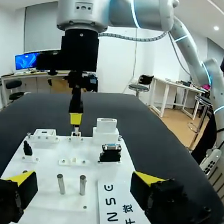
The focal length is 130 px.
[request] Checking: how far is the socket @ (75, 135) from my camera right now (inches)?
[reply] Approx. 11.4 inches.
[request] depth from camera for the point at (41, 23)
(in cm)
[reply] Approx. 234.3 centimeters.
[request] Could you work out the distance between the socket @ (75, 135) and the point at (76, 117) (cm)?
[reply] Approx. 7.5 centimeters.
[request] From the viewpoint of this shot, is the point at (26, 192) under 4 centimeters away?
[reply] No.
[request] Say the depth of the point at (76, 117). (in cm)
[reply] Approx. 23.3 centimeters.
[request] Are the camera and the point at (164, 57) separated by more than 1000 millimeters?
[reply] Yes.
